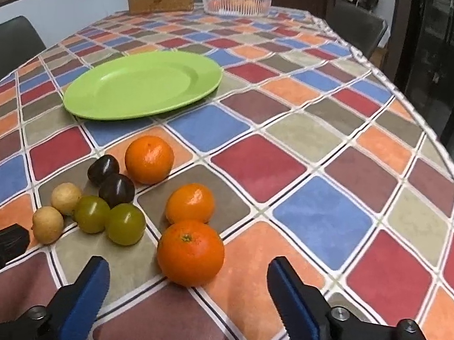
Is the green plate seen at x=140, y=85 farther from or closer to the camera than the orange seen at x=190, y=254? State which.
farther

in the photo, does the white basket seen at x=219, y=1 have to go down or up to get to the green plate seen at x=140, y=85?
down

If the robot picked up the green plate seen at x=140, y=85 and set it down at the wicker box seen at x=166, y=0, would the object move farther from the camera or closer to the camera?
farther

Is the orange seen at x=190, y=254 too wide for gripper fingers that max out at 0.1 m?
no

To bring the green plate seen at x=140, y=85 to the white basket seen at x=219, y=1, is the motion to the right or to the left in the image?
right

